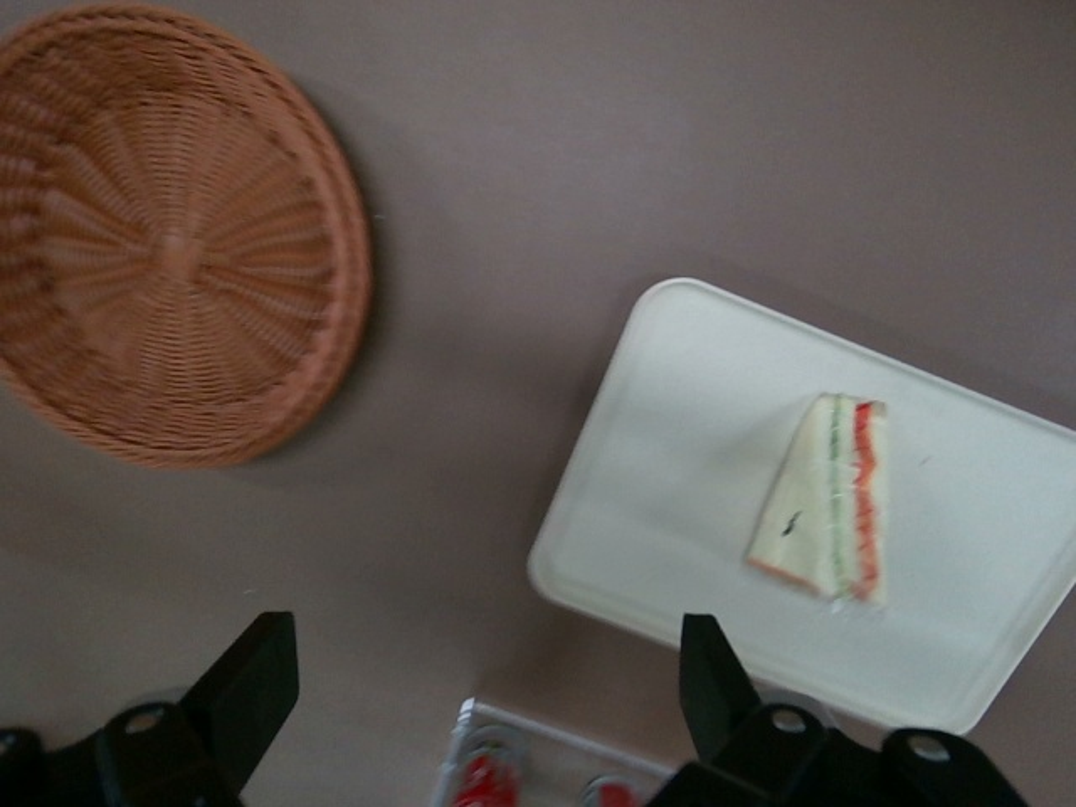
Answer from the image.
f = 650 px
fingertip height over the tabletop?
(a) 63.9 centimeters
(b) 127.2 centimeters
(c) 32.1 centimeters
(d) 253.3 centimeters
c
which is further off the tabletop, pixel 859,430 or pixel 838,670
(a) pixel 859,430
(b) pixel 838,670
a
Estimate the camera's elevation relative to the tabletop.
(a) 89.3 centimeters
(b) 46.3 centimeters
b
